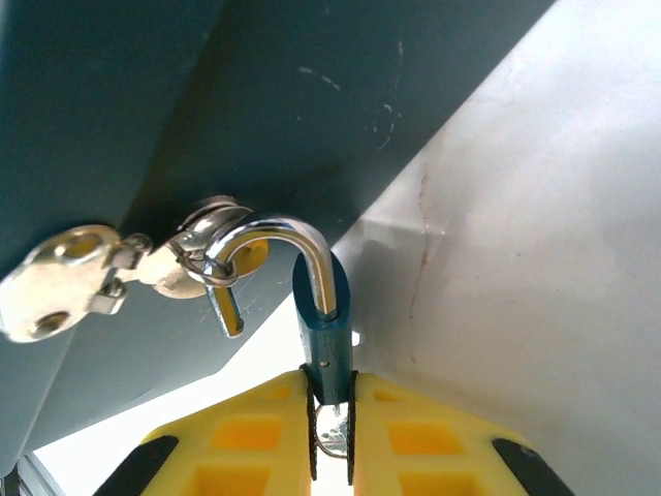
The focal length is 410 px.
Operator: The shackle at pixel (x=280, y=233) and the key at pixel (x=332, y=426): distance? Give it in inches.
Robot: 2.1 inches
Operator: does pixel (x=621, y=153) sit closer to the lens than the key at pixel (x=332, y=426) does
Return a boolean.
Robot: true
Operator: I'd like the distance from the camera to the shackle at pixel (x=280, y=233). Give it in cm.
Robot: 6.1 centimetres
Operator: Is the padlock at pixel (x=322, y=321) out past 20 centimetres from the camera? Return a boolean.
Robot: false
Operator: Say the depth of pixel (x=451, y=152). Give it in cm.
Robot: 8.2 centimetres
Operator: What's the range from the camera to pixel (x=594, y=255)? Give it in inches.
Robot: 2.7 inches
